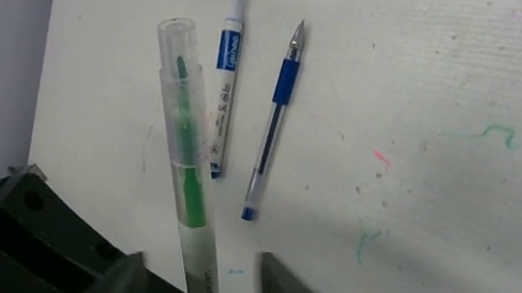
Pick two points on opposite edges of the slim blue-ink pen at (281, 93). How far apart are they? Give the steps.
Actual span ≈ 13.8 cm
Opposite edges: (245, 219), (303, 21)
Apparent span = √((303 - 245)² + (219 - 21)²) = 206 px
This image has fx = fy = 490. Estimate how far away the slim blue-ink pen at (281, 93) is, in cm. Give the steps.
Distance = focal length × actual span / apparent span = 490 × 13.8 / 206 = 32.8 cm
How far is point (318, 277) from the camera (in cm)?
30.4
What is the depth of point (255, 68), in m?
0.344
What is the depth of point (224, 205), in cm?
36.8
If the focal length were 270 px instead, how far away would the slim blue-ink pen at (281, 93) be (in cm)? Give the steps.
Distance = focal length × actual span / apparent span = 270 × 13.8 / 206 = 18.1 cm
